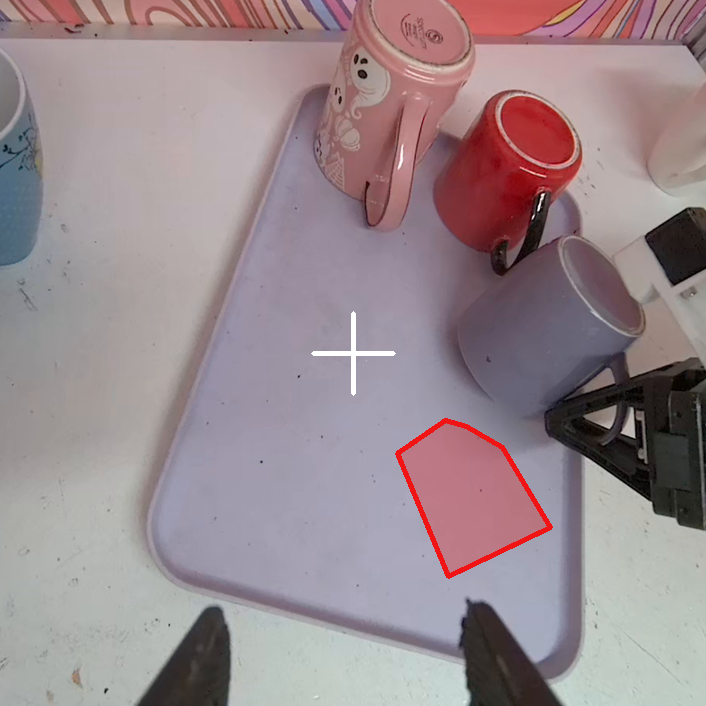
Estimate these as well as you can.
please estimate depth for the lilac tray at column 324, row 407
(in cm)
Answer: Roughly 34.3 cm
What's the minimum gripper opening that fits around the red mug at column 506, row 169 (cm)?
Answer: Roughly 8.0 cm
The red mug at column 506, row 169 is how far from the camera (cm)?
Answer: Roughly 37.7 cm
